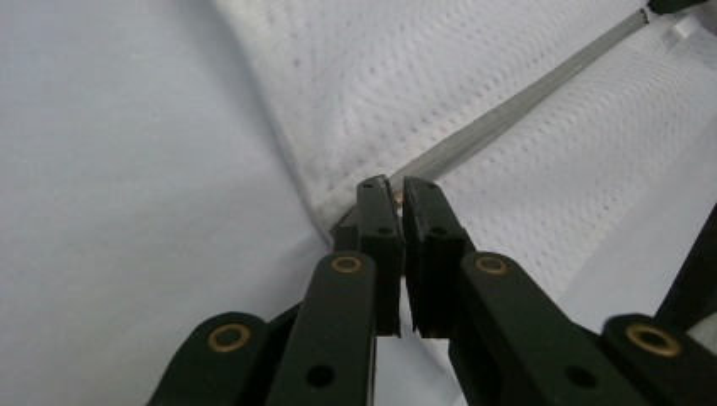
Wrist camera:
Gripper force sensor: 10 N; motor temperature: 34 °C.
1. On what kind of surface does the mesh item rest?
A plain white surface
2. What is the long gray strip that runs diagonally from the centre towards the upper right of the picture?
A zipper
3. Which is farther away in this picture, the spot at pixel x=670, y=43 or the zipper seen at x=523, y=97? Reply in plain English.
That's the spot at pixel x=670, y=43.
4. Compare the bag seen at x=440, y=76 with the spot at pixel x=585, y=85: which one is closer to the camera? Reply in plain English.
The bag seen at x=440, y=76 is nearer the lens.
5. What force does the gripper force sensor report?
The gripper force sensor reports a force of 10 N.
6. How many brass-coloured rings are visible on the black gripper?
Four
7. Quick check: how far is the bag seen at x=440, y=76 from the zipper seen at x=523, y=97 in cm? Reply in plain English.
approx 5.2 centimeters
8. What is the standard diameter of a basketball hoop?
A standard basketball hoop has an inside diameter of 18 inches, or about 46 centimetres.
